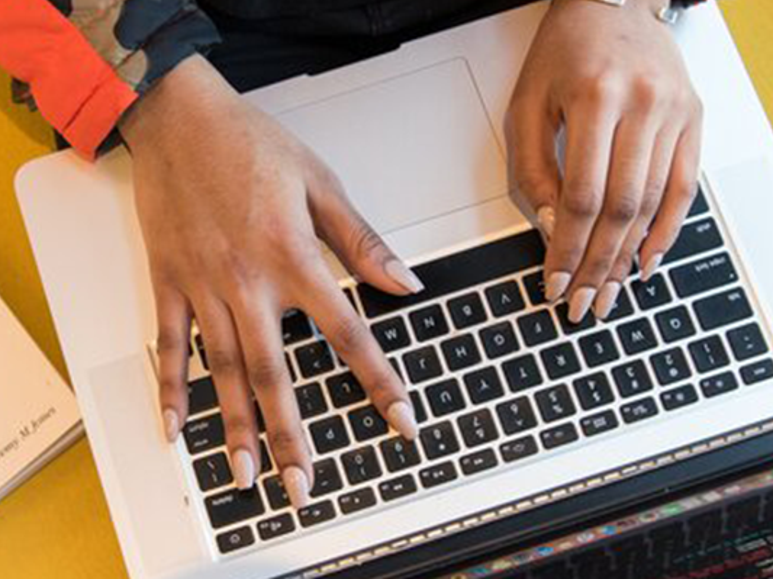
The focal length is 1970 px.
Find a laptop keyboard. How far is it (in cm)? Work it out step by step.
Location: (490, 380)
Endpoints: (197, 475), (746, 298)
Apparent span = sqrt((746 - 197)**2 + (475 - 298)**2) = 577 px
Physical span ~ 26.5 cm
Distance = focal length * physical span / apparent span = 1970 * 26.5 / 577 = 90.5 cm
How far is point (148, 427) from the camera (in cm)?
90.6
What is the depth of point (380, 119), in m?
0.944
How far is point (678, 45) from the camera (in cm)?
95.5
